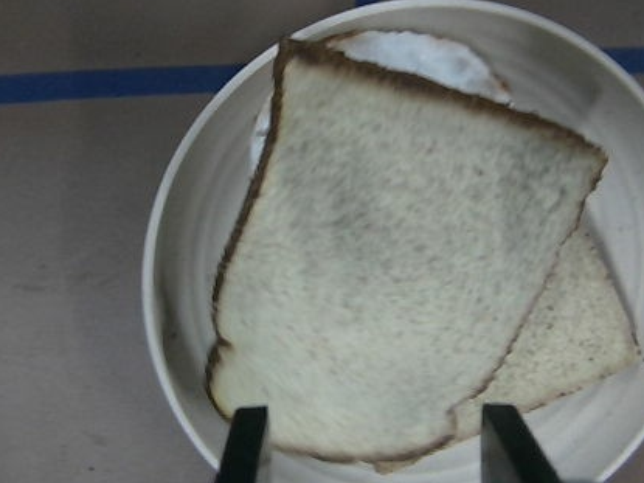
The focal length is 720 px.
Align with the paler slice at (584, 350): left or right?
right

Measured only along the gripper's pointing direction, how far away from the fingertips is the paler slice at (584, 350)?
10.3 cm

